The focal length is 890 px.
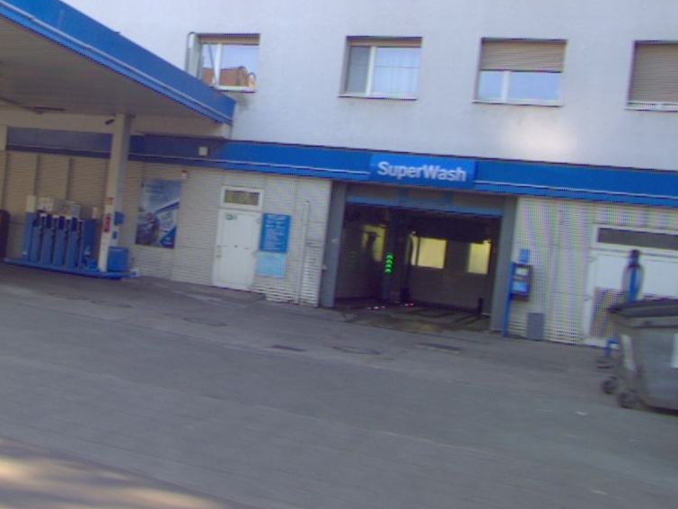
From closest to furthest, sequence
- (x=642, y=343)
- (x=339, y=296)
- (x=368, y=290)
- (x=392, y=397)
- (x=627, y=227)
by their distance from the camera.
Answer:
1. (x=392, y=397)
2. (x=642, y=343)
3. (x=627, y=227)
4. (x=339, y=296)
5. (x=368, y=290)

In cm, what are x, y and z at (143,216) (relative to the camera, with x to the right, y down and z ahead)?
(-531, -100, 2367)

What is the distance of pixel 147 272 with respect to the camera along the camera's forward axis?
2360 cm

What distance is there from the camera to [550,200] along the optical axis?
21.4 metres

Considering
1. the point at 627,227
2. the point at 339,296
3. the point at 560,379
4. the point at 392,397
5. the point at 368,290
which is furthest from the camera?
the point at 368,290

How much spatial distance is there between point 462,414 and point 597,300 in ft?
41.3

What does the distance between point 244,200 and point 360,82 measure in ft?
13.4

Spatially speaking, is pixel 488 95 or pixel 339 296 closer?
pixel 488 95

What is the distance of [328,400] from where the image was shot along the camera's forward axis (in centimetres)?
882

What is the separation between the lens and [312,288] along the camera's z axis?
74.1ft

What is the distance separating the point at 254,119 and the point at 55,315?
10.8 m

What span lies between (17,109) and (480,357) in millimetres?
15349

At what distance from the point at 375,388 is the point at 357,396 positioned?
3.13 feet

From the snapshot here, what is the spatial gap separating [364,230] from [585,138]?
8548mm

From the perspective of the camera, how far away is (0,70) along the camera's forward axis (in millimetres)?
18123

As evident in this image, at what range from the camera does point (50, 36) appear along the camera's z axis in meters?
14.1

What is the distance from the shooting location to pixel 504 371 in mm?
14646

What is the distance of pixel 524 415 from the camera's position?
1007 cm

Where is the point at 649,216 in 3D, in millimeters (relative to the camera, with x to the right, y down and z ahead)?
(6560, -799, 20947)

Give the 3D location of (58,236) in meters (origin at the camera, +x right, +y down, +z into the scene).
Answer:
(-7.57, -0.47, 23.14)

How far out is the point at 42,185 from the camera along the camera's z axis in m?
24.4

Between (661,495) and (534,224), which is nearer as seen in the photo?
(661,495)

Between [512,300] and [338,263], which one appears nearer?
[512,300]
